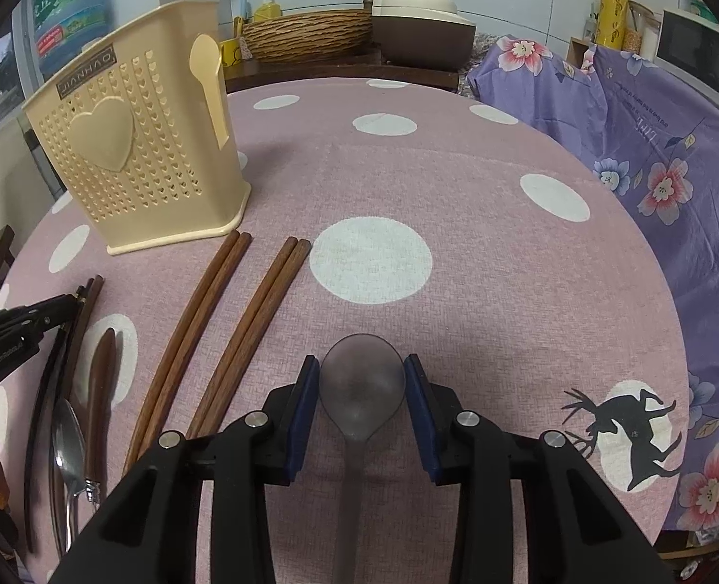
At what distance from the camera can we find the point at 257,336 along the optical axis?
0.448 feet

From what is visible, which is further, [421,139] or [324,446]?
[421,139]

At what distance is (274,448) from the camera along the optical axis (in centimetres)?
7.0

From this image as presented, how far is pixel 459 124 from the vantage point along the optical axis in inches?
11.52

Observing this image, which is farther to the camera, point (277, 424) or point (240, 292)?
point (240, 292)

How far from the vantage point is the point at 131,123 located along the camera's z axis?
10.7 cm

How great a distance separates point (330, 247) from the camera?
175 mm

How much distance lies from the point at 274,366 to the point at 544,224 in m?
0.205

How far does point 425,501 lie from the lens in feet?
0.309

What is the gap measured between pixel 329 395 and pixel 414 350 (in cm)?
4.6

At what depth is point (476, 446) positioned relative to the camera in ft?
0.214

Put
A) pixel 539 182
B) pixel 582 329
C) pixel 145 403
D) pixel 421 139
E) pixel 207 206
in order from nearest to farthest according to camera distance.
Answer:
pixel 145 403
pixel 582 329
pixel 207 206
pixel 539 182
pixel 421 139

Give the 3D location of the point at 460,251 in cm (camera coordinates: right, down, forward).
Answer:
(6.1, -2.5, 17.1)

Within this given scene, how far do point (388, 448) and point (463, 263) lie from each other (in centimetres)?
11.0

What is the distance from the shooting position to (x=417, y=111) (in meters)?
0.314

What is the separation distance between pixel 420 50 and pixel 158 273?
2.072ft

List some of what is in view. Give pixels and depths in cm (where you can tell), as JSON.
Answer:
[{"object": "wooden spoon", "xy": [102, 377]}, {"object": "holder", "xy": [139, 155], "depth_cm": 12.5}, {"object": "pink polka-dot cloth", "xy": [482, 266], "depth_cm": 16.4}, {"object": "purple floral cloth", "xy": [651, 169]}, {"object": "translucent grey spoon", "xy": [361, 392], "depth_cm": 11.3}, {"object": "metal spoon", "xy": [68, 450]}]

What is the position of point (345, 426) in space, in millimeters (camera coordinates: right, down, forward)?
(-5, 53, 110)
